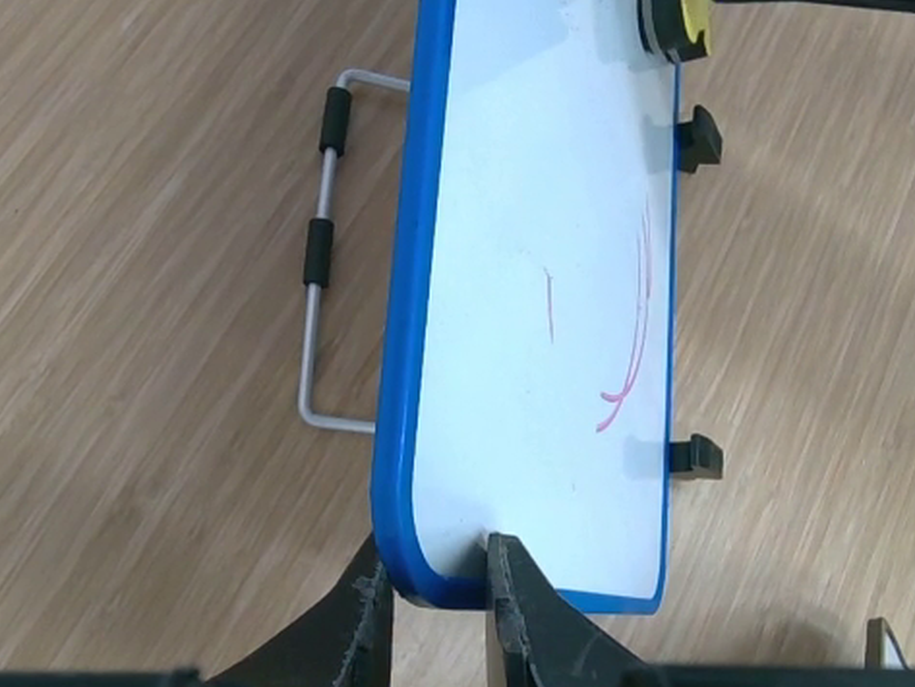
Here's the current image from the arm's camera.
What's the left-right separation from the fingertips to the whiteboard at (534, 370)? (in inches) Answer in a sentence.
The side-to-side move that centers the gripper on the whiteboard at (534, 370) is 0.8 inches to the right.
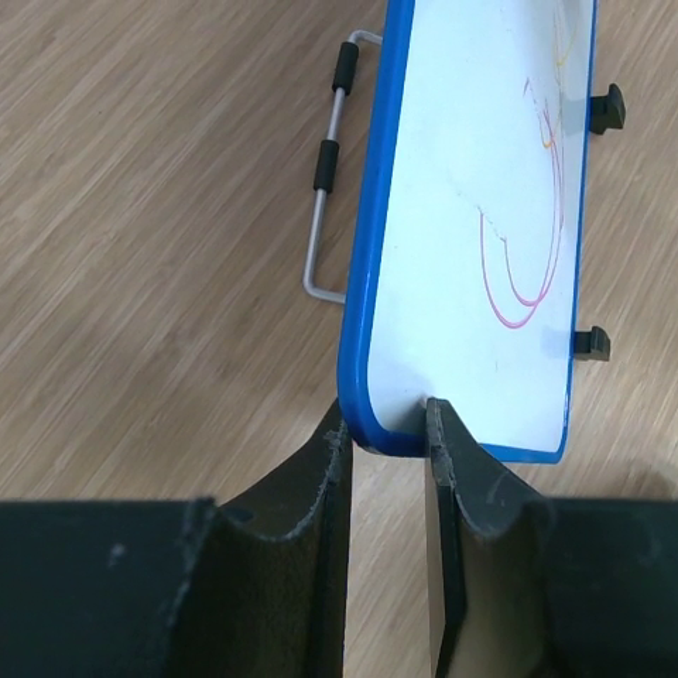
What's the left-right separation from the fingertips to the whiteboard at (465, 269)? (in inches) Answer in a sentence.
The side-to-side move that centers the gripper on the whiteboard at (465, 269) is 0.9 inches to the right.
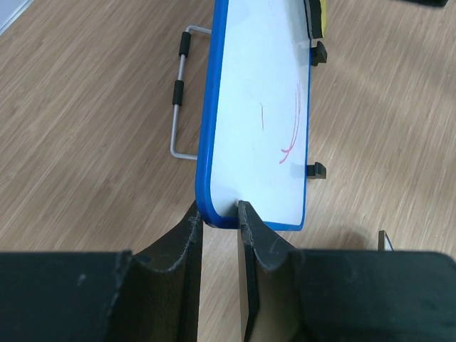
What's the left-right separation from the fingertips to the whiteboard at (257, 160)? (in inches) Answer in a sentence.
The side-to-side move that centers the gripper on the whiteboard at (257, 160) is 0.8 inches to the right.
